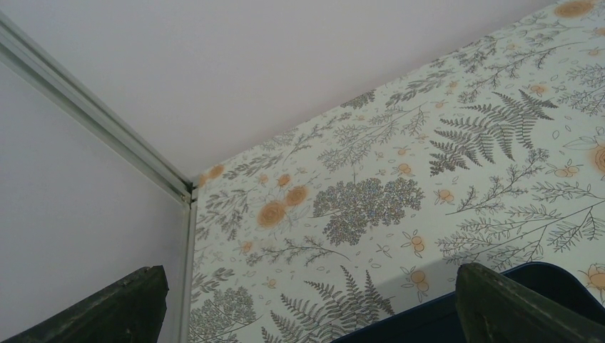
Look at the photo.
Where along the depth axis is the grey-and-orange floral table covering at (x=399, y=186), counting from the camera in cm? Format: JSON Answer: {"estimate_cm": 35.5}
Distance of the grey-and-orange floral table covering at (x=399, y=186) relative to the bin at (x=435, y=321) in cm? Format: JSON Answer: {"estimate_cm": 14.7}
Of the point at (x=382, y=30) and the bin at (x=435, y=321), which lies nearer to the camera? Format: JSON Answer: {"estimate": "bin at (x=435, y=321)"}
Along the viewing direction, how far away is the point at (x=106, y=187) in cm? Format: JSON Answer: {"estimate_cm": 40.2}
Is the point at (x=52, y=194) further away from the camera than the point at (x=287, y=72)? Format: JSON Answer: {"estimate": false}
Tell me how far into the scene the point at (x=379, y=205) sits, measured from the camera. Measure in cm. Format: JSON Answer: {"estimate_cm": 35.0}
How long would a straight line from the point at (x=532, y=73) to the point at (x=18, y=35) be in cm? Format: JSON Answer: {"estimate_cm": 60.9}
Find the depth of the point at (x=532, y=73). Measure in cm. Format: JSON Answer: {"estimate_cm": 37.7}
